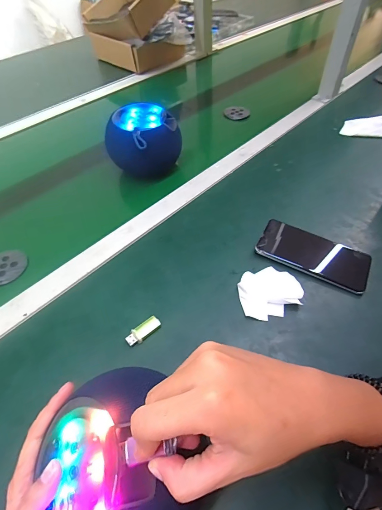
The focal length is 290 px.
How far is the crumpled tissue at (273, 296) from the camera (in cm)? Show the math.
Endpoints: (238, 292), (303, 292)
Actual span ≈ 8.9 cm
Span in the image = 303 − 238 = 65 px
Distance from the camera = focal length × actual span / span in the image = 290 × 8.9 / 65 = 39.7 cm
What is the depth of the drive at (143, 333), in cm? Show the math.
Endpoints: (127, 344), (157, 318)
Actual span ≈ 4.9 cm
Span in the image = √((157 − 127)² + (344 − 318)²) = 40 px
Distance from the camera = focal length × actual span / span in the image = 290 × 4.9 / 40 = 35.5 cm
